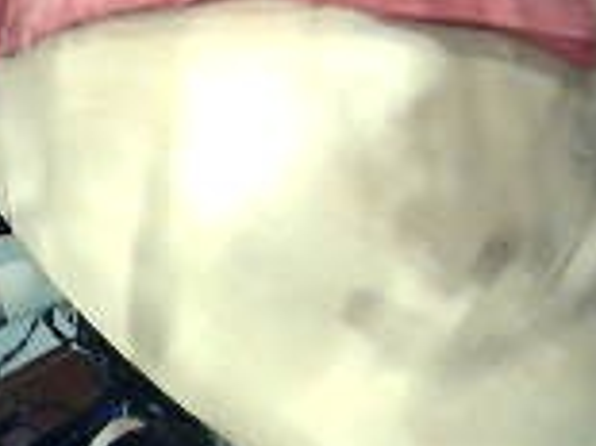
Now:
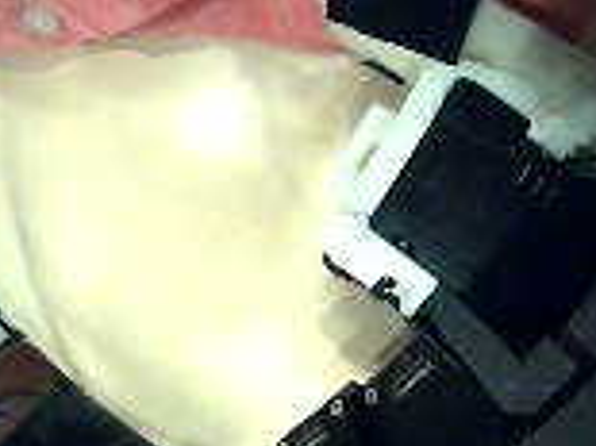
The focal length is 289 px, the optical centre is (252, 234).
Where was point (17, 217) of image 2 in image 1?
[160, 167]
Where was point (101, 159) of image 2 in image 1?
[308, 92]
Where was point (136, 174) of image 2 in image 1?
[343, 101]
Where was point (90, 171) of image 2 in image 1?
[291, 103]
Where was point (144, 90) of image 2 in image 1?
[361, 42]
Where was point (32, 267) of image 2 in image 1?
[158, 222]
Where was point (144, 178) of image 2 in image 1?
[351, 103]
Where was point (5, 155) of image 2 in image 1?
[169, 105]
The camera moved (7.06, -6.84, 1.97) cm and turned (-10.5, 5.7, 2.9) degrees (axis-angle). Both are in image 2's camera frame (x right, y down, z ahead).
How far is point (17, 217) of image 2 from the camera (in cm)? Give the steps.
Same point in image 1: (160, 167)
Lens distortion: too large to triangulate
Depth ≈ 16.3 cm
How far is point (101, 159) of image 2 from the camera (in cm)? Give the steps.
Same point in image 1: (308, 92)
Lens distortion: too large to triangulate
Depth ≈ 10.4 cm
